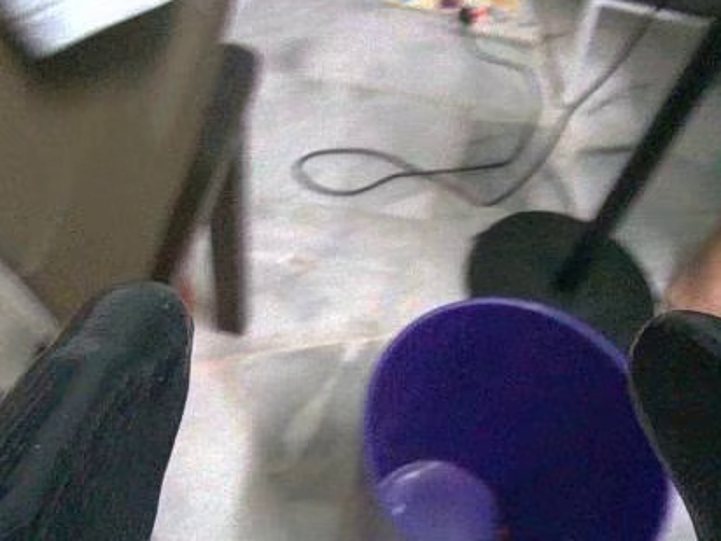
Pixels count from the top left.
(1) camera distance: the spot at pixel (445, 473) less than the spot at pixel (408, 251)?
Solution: yes
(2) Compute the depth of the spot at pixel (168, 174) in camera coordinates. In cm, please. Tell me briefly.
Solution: About 36.4 centimeters from the camera.
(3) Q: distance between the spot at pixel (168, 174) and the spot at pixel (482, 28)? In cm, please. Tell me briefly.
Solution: It comes to 116.8 centimeters.
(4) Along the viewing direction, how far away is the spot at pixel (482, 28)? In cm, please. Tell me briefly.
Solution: Depth: 140.0 centimeters.
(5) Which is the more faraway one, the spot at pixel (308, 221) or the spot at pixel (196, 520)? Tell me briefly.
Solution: I'd go with the spot at pixel (308, 221).
